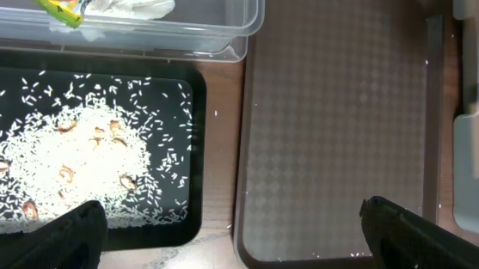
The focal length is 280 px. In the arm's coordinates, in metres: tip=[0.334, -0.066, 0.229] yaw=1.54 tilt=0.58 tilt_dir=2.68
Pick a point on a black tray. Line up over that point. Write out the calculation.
Black tray: pixel (3, 64)
Going straight down, the gripper lands at: (176, 155)
Gap right in the image ≈ -0.178 m
Gap up in the image ≈ 0.094 m
Image right, in the arm's axes = (cos(yaw), sin(yaw)) = (cos(1.54), sin(1.54)) = (0.031, 1.000)
Image up, in the arm's axes = (-sin(yaw), cos(yaw)) = (-1.000, 0.031)
Move = gap right × image right + gap up × image up = -0.178 × (0.031, 1.000) + 0.094 × (-1.000, 0.031) = (-0.100, -0.175) m
New position = tip + move = (0.334, -0.066) + (-0.100, -0.175) = (0.234, -0.241) m
Length of the move = √((-0.100)² + (-0.175)²) = 0.202 m
Lined up before the move (within 0.02 m)? 0.202 ≥ 0.02, so no
